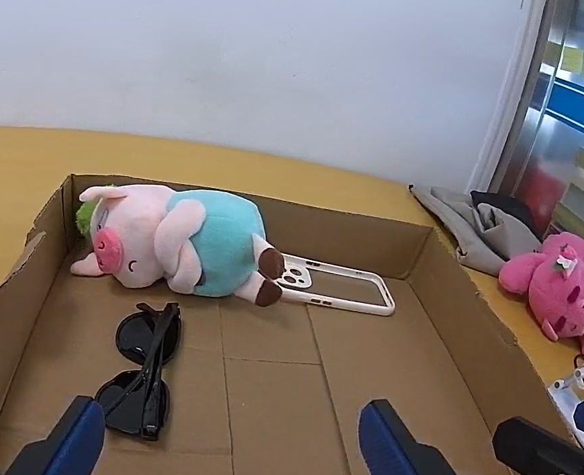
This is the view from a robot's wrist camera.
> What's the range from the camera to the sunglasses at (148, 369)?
approximately 0.27 m
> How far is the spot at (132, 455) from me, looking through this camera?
approximately 0.22 m
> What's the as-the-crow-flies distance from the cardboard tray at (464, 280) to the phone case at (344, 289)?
approximately 0.14 m
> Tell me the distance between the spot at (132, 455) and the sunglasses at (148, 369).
approximately 0.06 m
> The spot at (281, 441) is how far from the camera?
approximately 0.27 m
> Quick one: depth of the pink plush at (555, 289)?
approximately 0.53 m
